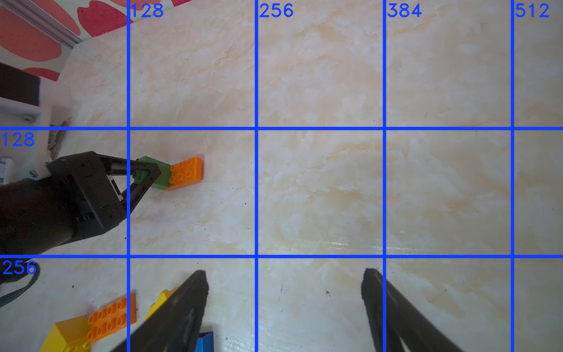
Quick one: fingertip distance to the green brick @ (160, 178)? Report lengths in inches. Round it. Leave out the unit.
9
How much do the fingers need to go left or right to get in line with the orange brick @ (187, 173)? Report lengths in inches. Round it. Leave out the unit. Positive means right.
-5
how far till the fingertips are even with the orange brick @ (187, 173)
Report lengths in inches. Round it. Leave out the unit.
7
